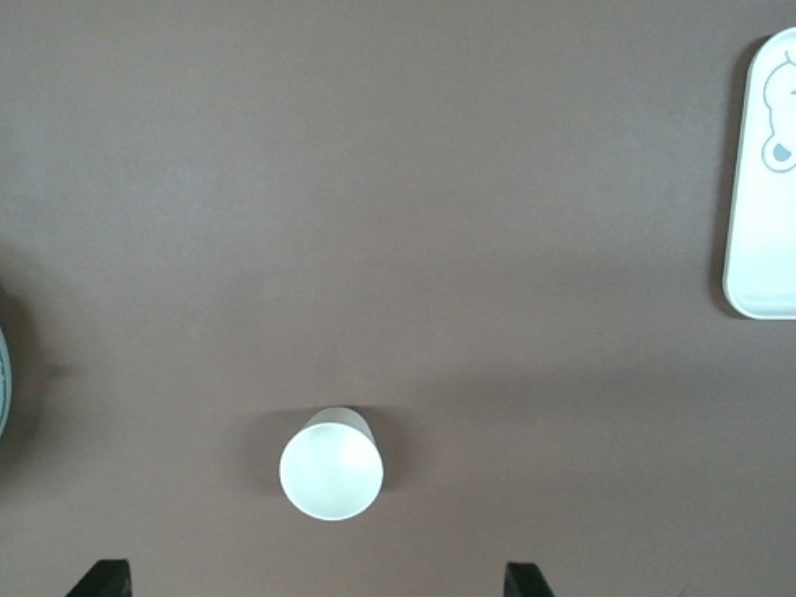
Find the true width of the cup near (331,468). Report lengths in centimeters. 8.0 cm
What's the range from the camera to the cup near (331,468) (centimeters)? 46.2 cm
